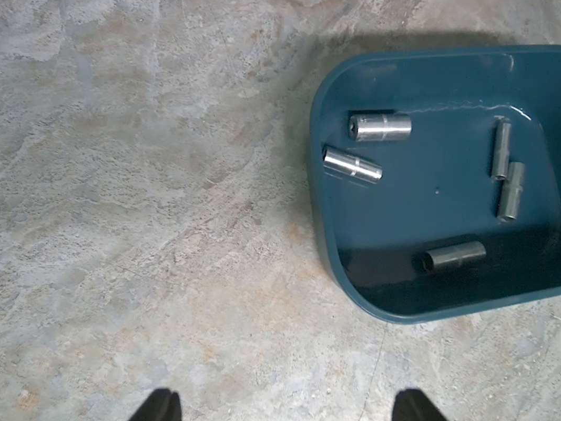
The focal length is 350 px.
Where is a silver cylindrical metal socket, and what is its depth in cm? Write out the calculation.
Location: (512, 186)
Edge pixels: (507, 221), (516, 162)
Size in pixels = √((516 - 507)² + (221 - 162)²) = 60 px
Actual size ≈ 4.9 cm
Distance = focal length × actual size / size in pixels = 350 × 4.9 / 60 = 28.6 cm
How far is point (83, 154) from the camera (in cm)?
25.5
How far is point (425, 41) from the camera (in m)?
0.32
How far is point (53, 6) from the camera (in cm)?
26.7
